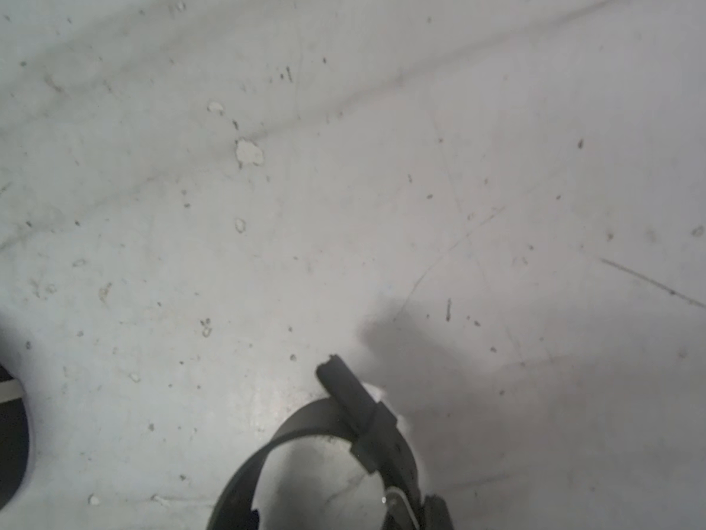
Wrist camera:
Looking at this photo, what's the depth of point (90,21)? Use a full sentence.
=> Measured from the camera, point (90,21) is 0.135 m away.
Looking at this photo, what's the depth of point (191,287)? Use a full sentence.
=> Measured from the camera, point (191,287) is 0.124 m away.
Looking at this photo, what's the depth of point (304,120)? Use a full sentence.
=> Measured from the camera, point (304,120) is 0.111 m away.
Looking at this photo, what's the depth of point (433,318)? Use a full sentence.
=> Measured from the camera, point (433,318) is 0.099 m away.
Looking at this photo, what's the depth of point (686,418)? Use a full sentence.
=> Measured from the camera, point (686,418) is 0.079 m away.
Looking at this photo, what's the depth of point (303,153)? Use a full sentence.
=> Measured from the camera, point (303,153) is 0.111 m away.
